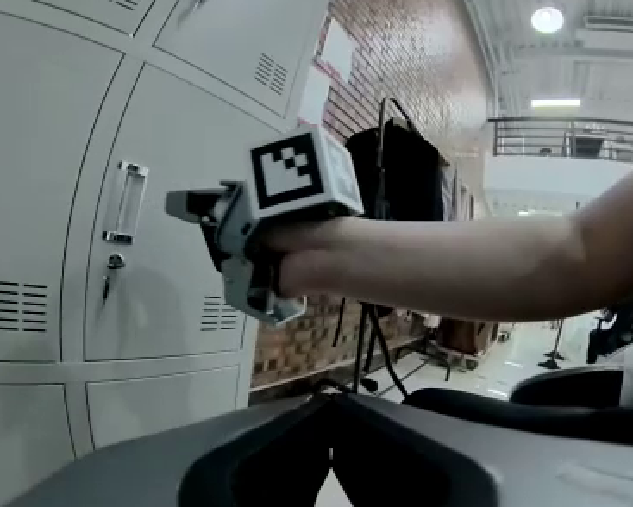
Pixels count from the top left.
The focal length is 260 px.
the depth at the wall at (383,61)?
Looks like 57.0 inches.
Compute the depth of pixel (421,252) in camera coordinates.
It's about 6.6 inches away.
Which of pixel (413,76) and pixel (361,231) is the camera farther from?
Probably pixel (413,76).
